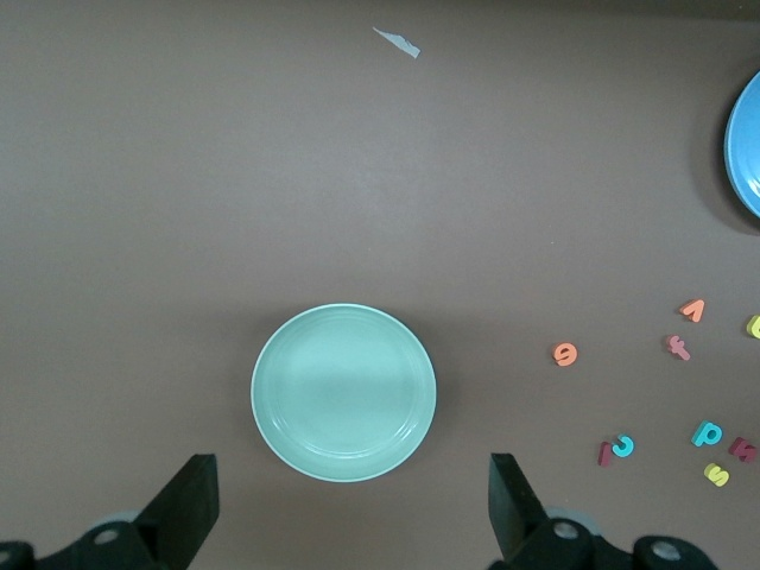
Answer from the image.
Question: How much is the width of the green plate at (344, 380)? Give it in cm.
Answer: ~19.7 cm

